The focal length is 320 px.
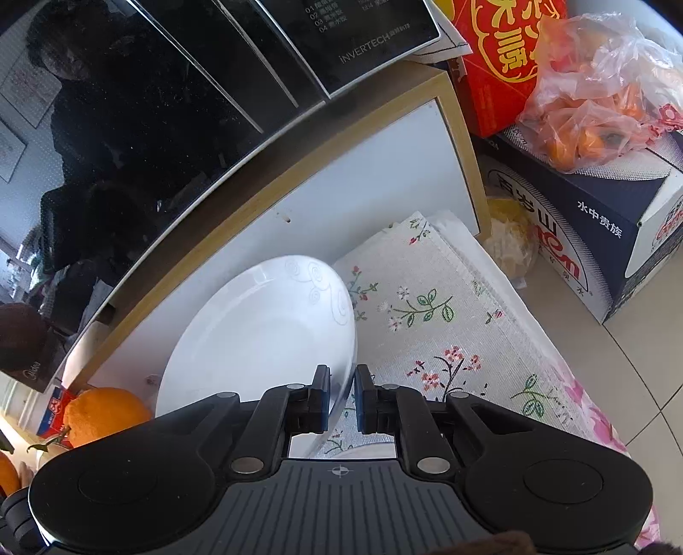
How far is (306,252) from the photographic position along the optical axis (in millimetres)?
263

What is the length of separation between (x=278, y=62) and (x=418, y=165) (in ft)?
0.496

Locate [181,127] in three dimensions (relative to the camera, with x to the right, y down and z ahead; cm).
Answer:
(-8.2, -8.7, 13.3)

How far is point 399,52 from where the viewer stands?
0.130m

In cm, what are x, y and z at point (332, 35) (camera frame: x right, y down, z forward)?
(-0.4, -12.5, 11.5)

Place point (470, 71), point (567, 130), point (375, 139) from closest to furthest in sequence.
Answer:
1. point (375, 139)
2. point (567, 130)
3. point (470, 71)

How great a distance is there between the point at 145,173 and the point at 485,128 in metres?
0.395

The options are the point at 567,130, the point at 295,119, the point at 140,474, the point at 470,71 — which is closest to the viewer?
the point at 140,474

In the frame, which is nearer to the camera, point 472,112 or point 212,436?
point 212,436

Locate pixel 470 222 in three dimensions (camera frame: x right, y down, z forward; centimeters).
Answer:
(13.4, -7.6, 30.7)

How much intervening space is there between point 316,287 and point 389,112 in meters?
0.138

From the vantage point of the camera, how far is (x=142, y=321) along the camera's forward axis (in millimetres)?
260

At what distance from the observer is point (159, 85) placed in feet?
0.376

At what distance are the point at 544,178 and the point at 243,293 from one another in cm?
36.5

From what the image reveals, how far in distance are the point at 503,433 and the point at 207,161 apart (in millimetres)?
175

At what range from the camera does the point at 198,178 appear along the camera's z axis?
0.153 metres

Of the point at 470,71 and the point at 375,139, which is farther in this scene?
the point at 470,71

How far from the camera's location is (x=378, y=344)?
0.668 ft

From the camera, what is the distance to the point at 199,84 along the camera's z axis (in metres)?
0.120

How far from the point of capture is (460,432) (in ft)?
0.243

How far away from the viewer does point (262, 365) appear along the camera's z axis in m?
0.184

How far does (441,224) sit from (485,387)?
0.119m

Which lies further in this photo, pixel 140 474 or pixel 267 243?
pixel 267 243
